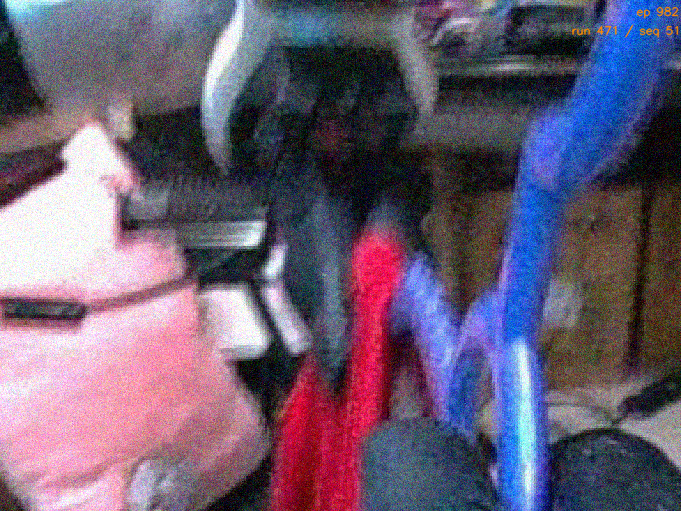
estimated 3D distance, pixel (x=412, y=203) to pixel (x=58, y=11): 126 mm
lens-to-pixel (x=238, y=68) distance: 273 mm
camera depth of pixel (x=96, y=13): 318 mm
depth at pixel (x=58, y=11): 320 mm
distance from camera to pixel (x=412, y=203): 280 mm
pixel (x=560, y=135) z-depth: 80 mm
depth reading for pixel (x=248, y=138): 284 mm
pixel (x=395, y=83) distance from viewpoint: 270 mm
